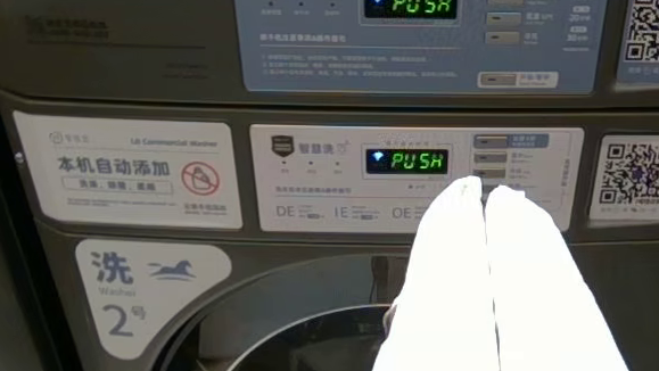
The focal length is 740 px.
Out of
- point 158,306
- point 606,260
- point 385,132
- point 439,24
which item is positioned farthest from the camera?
point 158,306

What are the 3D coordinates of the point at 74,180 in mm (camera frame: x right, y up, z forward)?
(-221, 3, 692)

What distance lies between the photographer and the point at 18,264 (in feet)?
2.647

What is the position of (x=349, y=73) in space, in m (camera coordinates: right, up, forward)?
(0.018, 0.088, 0.605)

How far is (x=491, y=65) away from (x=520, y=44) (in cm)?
2.7

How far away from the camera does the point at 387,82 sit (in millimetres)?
607

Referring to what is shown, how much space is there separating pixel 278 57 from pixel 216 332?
1.014 ft

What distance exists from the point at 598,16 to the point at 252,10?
263 mm

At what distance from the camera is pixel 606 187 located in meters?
0.647

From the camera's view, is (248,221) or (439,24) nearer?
(439,24)

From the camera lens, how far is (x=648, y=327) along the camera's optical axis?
729mm

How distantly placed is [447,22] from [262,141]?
0.601 feet

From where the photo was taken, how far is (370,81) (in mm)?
607

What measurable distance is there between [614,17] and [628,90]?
65 millimetres

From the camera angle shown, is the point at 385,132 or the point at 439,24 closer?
the point at 439,24

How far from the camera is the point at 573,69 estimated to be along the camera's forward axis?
59.1 centimetres

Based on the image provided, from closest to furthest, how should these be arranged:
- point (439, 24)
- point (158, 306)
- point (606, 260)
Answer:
point (439, 24) < point (606, 260) < point (158, 306)

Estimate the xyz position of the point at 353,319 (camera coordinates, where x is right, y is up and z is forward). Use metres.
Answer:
(0.026, -0.136, 0.757)

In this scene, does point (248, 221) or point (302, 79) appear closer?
point (302, 79)

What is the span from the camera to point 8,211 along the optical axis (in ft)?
2.575

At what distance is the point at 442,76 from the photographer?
1.968 ft

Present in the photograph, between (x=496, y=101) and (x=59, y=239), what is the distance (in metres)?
0.423

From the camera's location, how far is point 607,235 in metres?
0.672
